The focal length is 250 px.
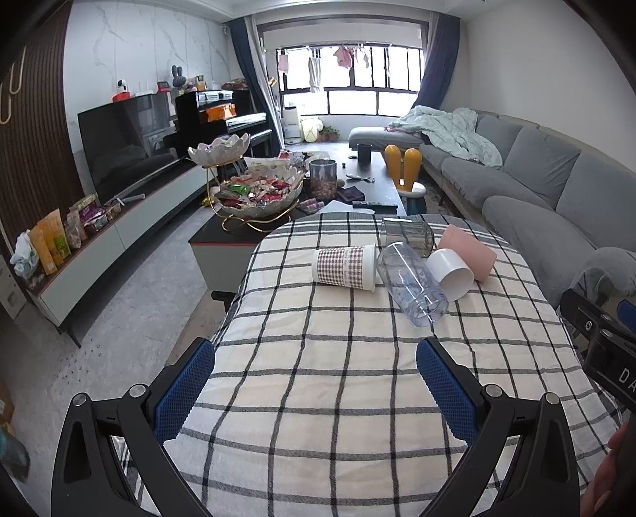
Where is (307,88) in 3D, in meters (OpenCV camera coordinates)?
(-0.132, -3.281, 3.508)

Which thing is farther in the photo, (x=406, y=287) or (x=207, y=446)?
(x=406, y=287)

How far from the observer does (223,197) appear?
27.53 inches

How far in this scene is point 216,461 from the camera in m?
0.179

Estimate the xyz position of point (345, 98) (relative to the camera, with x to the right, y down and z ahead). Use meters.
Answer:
(0.565, -3.198, 3.682)

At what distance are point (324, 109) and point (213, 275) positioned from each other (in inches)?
172.32

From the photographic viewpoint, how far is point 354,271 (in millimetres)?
343

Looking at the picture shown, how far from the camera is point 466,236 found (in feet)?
1.193

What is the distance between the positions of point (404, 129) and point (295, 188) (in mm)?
2269

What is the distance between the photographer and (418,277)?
31.0cm

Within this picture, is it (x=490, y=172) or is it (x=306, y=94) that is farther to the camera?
(x=306, y=94)

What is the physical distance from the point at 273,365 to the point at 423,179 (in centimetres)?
241.5

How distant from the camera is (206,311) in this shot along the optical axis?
1.026 metres

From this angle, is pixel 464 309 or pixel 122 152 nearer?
pixel 464 309

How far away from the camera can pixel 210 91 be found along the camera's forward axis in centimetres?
189.5

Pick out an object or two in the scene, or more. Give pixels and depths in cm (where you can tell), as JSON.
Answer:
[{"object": "checked tablecloth", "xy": [338, 378], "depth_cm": 26.6}, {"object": "pink cup", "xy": [469, 253], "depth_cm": 35.2}, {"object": "snack bowl", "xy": [260, 195], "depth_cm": 70.6}, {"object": "clear plastic cup", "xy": [412, 283]}, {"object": "clear glass", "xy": [406, 235]}, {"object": "white cup", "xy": [453, 273], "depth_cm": 31.2}]

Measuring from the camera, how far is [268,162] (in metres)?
0.809

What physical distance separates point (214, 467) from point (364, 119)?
494.9 centimetres
